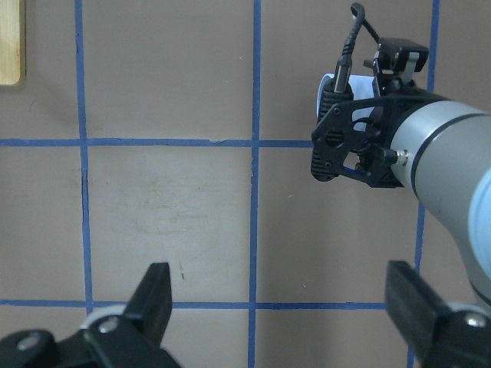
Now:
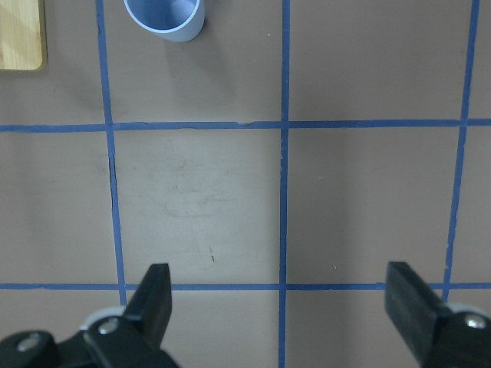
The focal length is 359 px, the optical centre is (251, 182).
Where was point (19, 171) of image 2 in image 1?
out of view
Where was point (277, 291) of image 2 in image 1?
[246, 310]
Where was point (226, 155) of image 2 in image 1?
[198, 172]
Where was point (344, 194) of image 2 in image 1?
[313, 212]
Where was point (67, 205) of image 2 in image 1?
[37, 219]
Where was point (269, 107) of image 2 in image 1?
[240, 126]
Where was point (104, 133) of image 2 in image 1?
[78, 147]
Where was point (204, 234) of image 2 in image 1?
[174, 250]
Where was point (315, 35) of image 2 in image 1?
[285, 60]
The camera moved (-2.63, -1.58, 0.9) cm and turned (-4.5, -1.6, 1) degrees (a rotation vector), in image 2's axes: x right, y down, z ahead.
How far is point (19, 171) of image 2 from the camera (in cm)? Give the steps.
In image 1: out of view, so can't triangulate
Depth by eye ≈ 50.2 cm
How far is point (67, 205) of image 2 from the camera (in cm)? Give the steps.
In image 1: (37, 219)
Lens distortion: small
With the camera's turn undone = (37, 219) rotated by (4.5, 1.6, -1) degrees = (52, 194)
Disparity in x = 52 - 67 = -15 px
Pixels from centre = 52 - 251 = -199 px
Depth = (focal length × move right - pixels from centre × move ahead) / disparity = (359 × (-2.63) - (-199) × 0.9) / (-15) = (-944.17 - (-179.1)) / (-15) = -765.07 / (-15) = 51.0 cm
